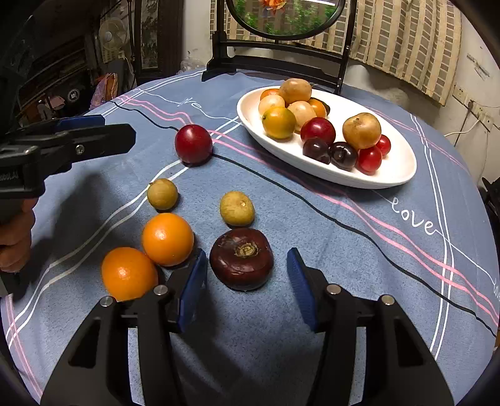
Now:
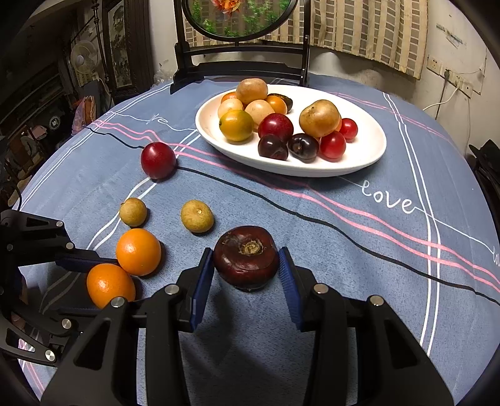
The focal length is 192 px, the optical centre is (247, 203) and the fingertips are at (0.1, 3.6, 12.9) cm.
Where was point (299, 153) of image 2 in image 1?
[339, 161]
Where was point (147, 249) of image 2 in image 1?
[181, 238]
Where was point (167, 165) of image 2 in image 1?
[204, 150]
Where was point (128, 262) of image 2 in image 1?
[157, 250]
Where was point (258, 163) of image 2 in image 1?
[303, 164]
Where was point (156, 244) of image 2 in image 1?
[190, 233]
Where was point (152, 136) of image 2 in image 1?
[185, 118]
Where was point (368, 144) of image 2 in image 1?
[399, 163]
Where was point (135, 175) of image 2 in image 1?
[165, 156]
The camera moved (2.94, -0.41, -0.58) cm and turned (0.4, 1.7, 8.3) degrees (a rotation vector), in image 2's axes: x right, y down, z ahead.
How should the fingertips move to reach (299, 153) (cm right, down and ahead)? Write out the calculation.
In image 1: (339, 161)
Lens distortion: too large to triangulate
Estimated depth ~ 18.8 cm
Right of the camera ~ 5.4 cm
Down from the camera ~ -5.2 cm
Offset = (right, down, depth) - fingertips = (5.4, -5.2, 18.8) - (0.1, 3.6, 12.9) = (5.3, -8.8, 5.9) cm
Between the fingers? no
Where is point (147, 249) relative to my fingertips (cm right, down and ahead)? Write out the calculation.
In image 1: (181, 238)
Lens distortion: too large to triangulate
Estimated depth ~ 11.8 cm
Right of the camera ~ -6.9 cm
Down from the camera ~ 3.2 cm
Offset = (right, down, depth) - fingertips = (-6.9, 3.2, 11.8) - (0.1, 3.6, 12.9) = (-7.0, -0.4, -1.1) cm
Between the fingers? no
